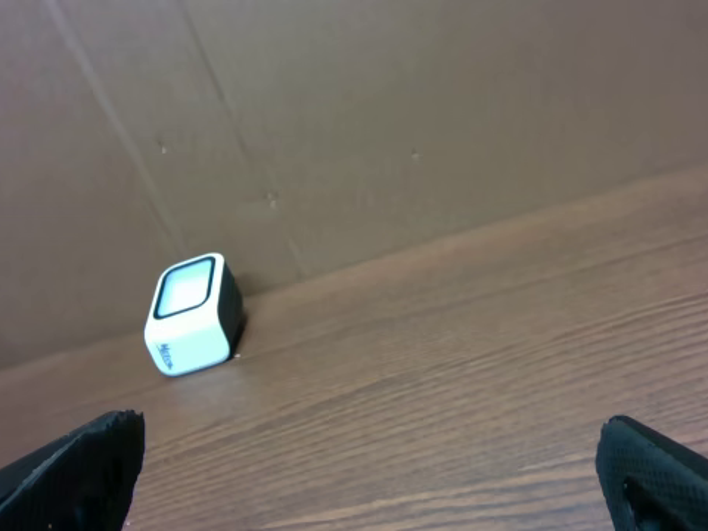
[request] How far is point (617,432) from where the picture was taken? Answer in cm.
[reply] 8.6 centimetres
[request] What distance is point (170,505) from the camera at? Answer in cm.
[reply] 36.6 centimetres
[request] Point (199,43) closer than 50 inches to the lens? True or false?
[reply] true
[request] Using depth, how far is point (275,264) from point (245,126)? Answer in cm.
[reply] 18.5 centimetres
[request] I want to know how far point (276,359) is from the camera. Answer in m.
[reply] 0.500 metres
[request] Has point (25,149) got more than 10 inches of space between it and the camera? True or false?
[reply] true
